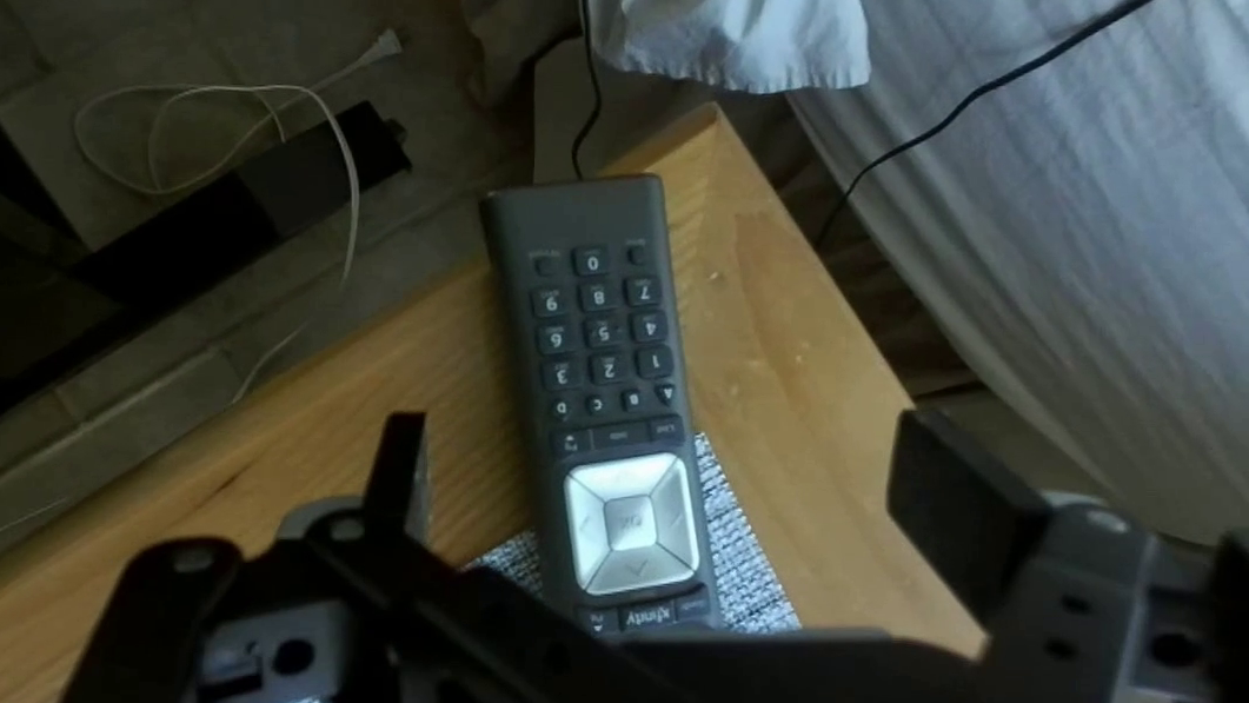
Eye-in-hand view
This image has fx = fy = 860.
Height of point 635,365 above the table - 3 cm.
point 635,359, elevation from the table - 3 cm.
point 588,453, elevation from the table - 3 cm.
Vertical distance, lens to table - 25 cm.
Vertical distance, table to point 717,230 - 0 cm.
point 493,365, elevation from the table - 0 cm.
